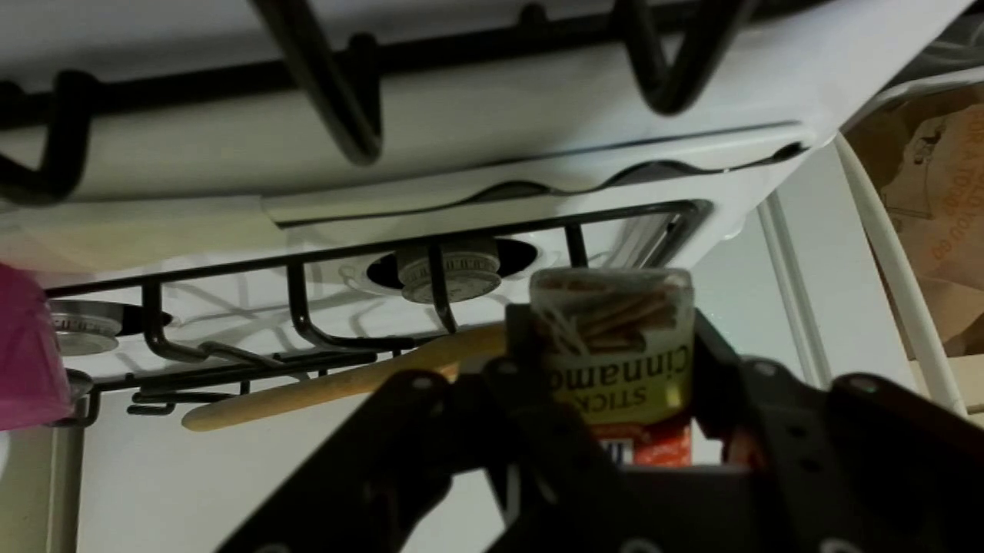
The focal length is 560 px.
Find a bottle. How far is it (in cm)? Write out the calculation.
Pixel: (612, 369)
Opposite edges: (610, 441), (612, 268)
Span in the image = √((612 − 610)² + (441 − 268)²) = 173 px
Actual span ≈ 4.5 cm
Depth = focal length × actual span ÷ span in the image = 560 × 4.5 ÷ 173 = 14.6 cm
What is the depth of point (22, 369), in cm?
17.9
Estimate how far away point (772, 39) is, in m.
0.126
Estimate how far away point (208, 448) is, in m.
0.543
